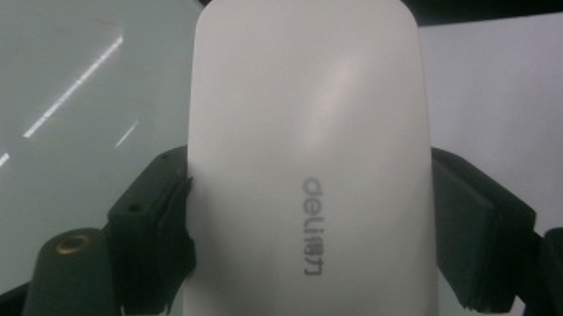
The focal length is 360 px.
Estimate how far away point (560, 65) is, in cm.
30.5
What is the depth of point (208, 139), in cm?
9.0
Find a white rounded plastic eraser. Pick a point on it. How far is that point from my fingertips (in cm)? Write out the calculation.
Where the fingertips would meet: at (300, 172), depth ~ 11.4 cm
White rounded plastic eraser: at (308, 167), depth ~ 8.7 cm
Ahead = object depth - fingertip depth = 8.7 - 11.4 = -2.7 cm
Right of the fingertips ~ 0.0 cm
Down from the fingertips ~ -0.3 cm
Straight-line distance = sqrt(ahead**2 + right**2 + down**2) = sqrt((-2.7)**2 + 0.0**2 + (-0.3)**2) = 2.7 cm
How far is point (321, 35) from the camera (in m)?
0.09
